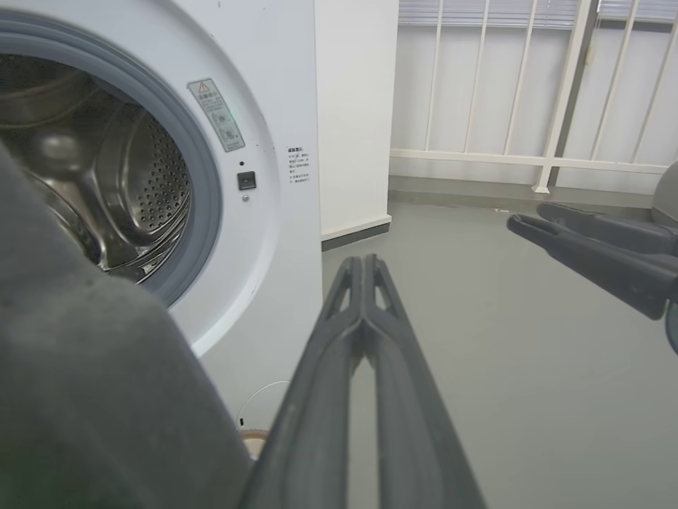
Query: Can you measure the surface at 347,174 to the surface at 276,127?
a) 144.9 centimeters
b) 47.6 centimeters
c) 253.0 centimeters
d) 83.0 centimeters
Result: d
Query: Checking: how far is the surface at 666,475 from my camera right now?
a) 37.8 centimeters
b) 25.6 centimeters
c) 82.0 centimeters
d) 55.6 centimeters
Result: d
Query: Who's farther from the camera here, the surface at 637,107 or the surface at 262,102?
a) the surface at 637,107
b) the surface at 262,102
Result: a
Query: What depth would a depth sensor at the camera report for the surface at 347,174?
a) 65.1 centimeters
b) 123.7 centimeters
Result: b
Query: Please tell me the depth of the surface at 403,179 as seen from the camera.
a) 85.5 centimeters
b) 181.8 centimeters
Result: b
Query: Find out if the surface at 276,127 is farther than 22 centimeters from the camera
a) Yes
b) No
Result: a
